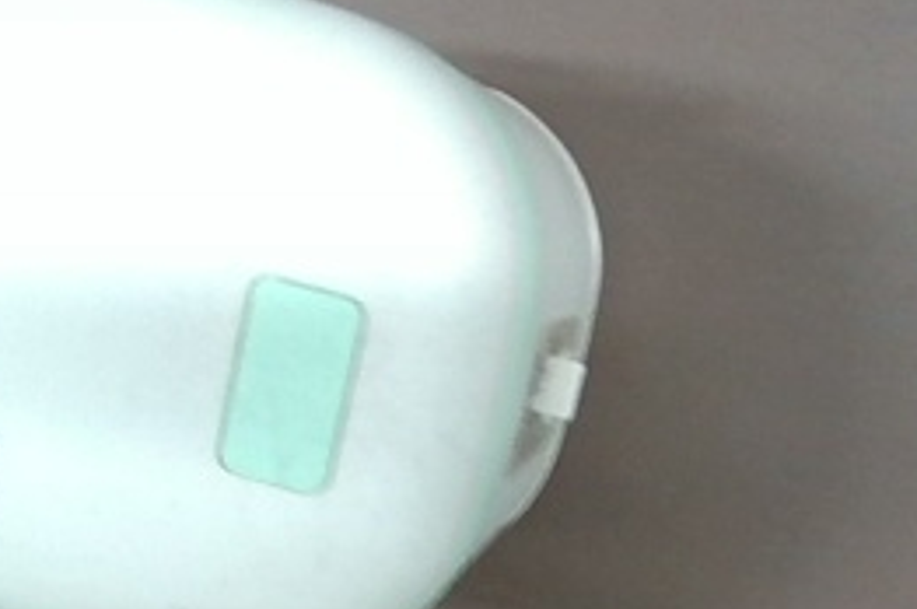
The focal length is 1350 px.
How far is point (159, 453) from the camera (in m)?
0.293
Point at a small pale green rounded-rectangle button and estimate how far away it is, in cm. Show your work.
Pixel: (288, 376)
Edge pixels: (272, 484), (309, 288)
Span in pixels = sqrt((309 - 272)^2 + (484 - 288)^2) = 199 px
Real span: about 4.4 cm
Depth = focal length * real span / span in pixels = 1350 * 4.4 / 199 = 29.8 cm
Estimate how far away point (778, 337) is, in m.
0.451
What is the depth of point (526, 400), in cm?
32.5
